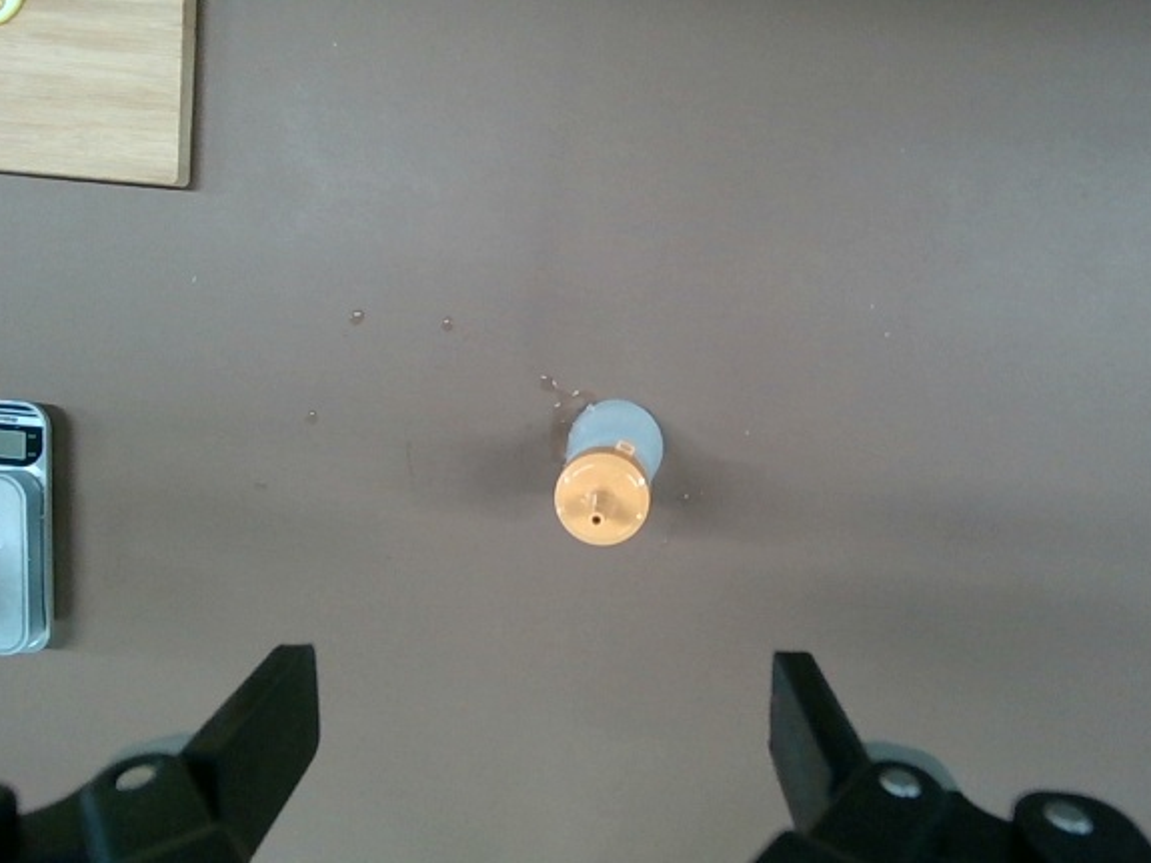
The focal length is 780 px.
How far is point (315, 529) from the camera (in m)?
0.61
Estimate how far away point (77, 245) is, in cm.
59.5
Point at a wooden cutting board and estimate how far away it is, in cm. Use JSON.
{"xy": [73, 91], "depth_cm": 56.5}
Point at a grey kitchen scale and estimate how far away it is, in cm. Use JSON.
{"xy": [3, 437], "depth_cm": 59.6}
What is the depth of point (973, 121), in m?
0.54
